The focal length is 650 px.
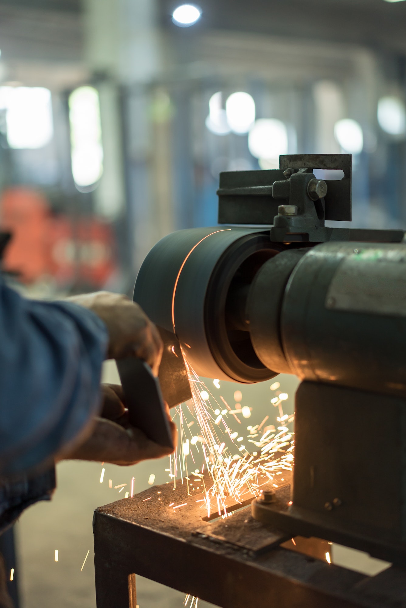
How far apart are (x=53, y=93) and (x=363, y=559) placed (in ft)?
19.8

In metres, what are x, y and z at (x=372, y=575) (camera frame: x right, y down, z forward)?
(0.20, 0.32, 0.76)

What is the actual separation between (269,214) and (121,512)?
0.52 m

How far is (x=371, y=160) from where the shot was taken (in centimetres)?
722

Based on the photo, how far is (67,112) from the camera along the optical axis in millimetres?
6148

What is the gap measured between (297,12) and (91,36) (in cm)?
229

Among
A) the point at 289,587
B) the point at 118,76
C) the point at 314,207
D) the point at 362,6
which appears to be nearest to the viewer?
the point at 289,587

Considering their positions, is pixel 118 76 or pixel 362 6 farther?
pixel 362 6

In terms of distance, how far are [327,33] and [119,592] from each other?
7033 millimetres

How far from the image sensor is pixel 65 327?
2.19ft

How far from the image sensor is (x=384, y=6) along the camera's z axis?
664cm

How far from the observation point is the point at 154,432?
0.87 meters

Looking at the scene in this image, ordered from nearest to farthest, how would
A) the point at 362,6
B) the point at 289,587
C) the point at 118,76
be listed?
the point at 289,587 → the point at 118,76 → the point at 362,6

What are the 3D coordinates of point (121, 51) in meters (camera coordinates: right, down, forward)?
(-0.70, -2.15, 5.52)

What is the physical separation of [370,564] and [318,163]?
66.5 inches

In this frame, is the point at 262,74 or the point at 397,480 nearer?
the point at 397,480

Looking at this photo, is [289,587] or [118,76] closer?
[289,587]

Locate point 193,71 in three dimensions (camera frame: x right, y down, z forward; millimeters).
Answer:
(-84, -2102, 5867)

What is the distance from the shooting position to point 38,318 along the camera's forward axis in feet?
2.18

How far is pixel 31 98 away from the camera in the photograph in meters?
6.57

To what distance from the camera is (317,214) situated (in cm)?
101

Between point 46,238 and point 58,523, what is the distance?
177 inches

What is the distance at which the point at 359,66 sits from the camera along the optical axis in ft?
24.6
